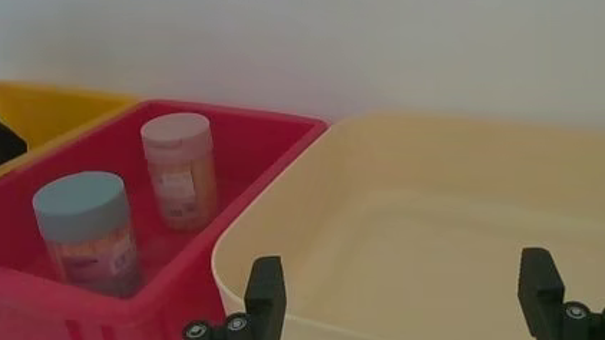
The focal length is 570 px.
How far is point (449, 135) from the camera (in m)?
0.455
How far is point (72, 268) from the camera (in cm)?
32.3
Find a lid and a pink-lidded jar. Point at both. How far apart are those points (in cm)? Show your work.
Lid: pixel (82, 205), depth ~ 31.4 cm
Pink-lidded jar: pixel (178, 144), depth ~ 39.9 cm
Difference across the image ~ 4.3 cm
Depth difference = 39.9 - 31.4 = 8.5 cm
Total distance = sqrt(difference across the image**2 + depth difference**2) = sqrt(4.3**2 + 8.5**2) = 9.5 cm
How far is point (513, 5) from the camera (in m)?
0.411
